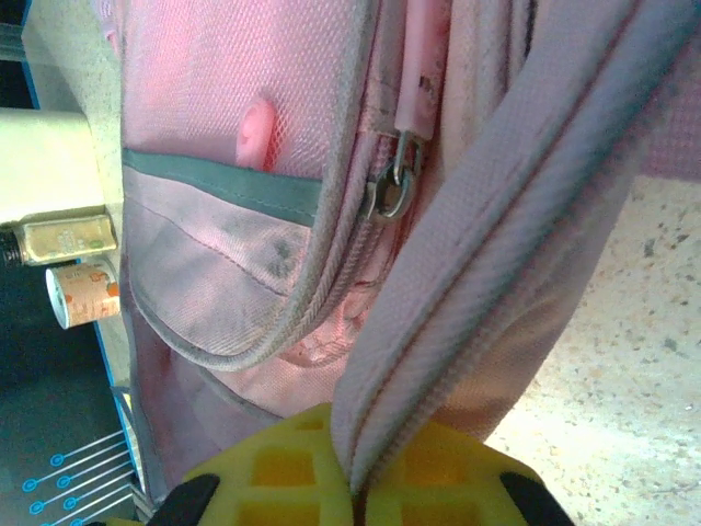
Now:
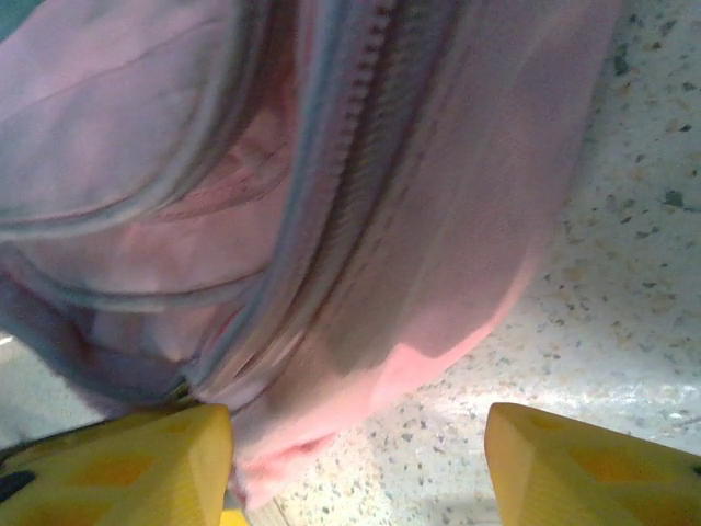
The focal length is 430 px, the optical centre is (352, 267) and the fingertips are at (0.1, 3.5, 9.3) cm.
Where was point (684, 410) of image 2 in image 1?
[657, 483]
